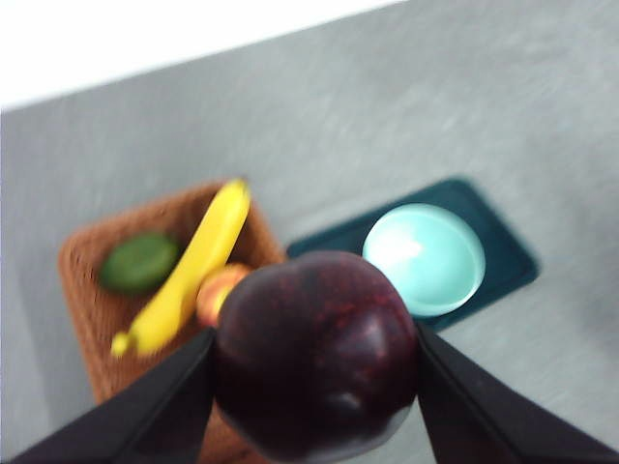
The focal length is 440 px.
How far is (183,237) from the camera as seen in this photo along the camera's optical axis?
48.1 centimetres

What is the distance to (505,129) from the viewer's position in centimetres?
63.4

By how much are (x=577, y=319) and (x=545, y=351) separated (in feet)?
0.195

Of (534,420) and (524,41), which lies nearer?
(534,420)

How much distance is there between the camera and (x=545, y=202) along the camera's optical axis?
57.2cm

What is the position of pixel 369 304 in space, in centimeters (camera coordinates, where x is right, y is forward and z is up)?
(1.4, 11.7, -1.9)

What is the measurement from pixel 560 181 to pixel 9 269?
0.680 meters

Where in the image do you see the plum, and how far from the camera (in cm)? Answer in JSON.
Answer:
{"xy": [316, 367], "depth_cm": 10.6}

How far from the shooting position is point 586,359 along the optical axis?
471 millimetres

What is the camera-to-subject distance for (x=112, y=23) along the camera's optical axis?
22.18 inches

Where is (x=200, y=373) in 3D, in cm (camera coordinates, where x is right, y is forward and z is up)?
(-2.7, 10.3, -3.3)

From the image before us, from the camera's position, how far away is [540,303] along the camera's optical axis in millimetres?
501

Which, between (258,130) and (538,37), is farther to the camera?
(538,37)

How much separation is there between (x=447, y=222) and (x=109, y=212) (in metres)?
0.392

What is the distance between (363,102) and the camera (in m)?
0.643

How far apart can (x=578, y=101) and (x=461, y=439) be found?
0.736 meters

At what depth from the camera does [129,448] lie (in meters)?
0.074

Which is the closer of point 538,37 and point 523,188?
point 523,188
